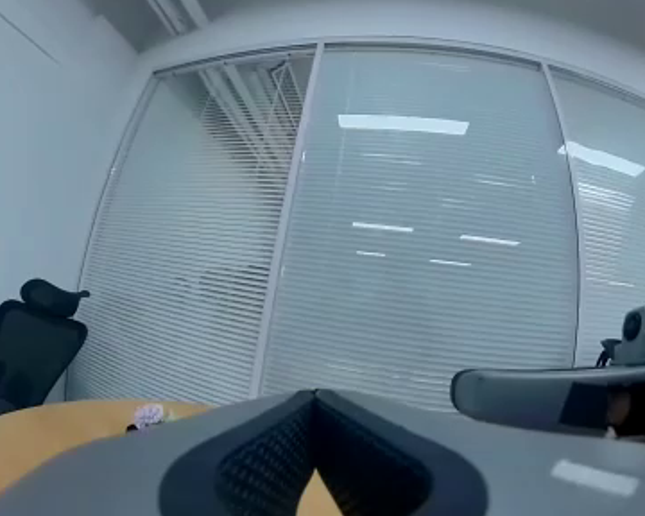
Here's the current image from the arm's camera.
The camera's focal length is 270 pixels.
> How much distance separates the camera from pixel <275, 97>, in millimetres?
1169 mm.
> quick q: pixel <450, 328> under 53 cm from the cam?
No.
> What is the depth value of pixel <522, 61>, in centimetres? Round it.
99 cm.
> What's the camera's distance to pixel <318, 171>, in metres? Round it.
1.04 m.
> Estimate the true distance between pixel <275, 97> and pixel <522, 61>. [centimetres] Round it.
125 cm.
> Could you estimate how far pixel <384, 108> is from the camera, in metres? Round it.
1.05 m.
